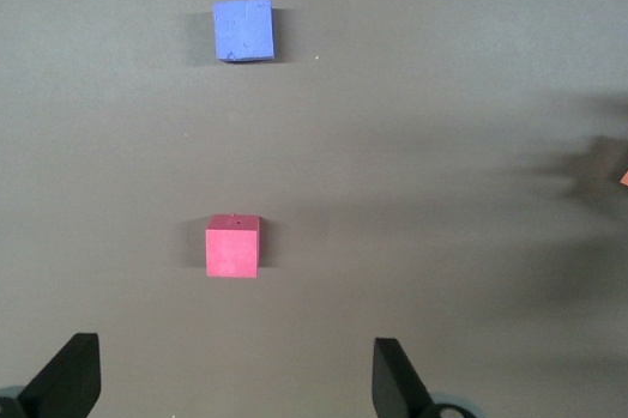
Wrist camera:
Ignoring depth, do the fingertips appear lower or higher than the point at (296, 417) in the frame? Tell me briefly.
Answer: In the frame, the fingertips appear higher than the point at (296, 417).
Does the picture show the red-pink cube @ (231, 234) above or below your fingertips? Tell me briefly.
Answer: In the picture, the red-pink cube @ (231, 234) is above the fingertips.
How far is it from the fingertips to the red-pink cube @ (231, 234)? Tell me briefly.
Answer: Looks like 37.6 cm.
